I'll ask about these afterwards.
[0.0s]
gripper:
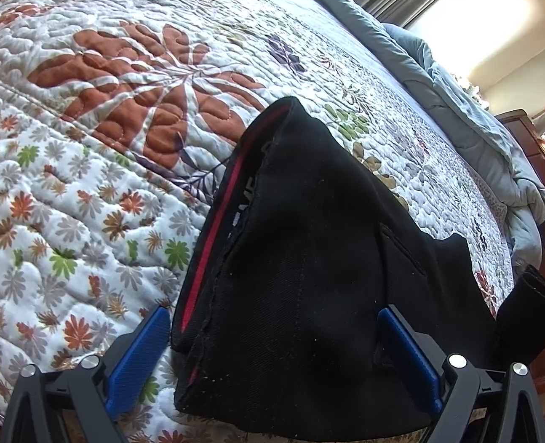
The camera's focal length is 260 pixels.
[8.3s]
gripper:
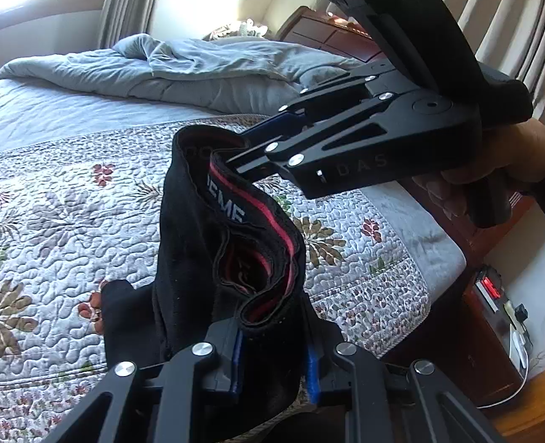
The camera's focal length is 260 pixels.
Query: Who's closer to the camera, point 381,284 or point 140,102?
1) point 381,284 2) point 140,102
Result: 1) point 381,284
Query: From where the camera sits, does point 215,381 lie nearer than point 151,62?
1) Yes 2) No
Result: 1) Yes
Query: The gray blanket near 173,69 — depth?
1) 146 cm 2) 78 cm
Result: 2) 78 cm
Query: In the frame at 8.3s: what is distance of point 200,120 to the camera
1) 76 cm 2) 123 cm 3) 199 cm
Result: 1) 76 cm
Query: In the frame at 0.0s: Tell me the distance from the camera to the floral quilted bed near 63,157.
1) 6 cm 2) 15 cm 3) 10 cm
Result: 3) 10 cm
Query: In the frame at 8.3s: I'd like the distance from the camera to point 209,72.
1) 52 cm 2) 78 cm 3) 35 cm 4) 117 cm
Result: 2) 78 cm
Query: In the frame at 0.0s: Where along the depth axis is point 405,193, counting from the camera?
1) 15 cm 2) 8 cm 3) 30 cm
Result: 3) 30 cm
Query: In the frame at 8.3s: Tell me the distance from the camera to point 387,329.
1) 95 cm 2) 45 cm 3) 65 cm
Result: 2) 45 cm
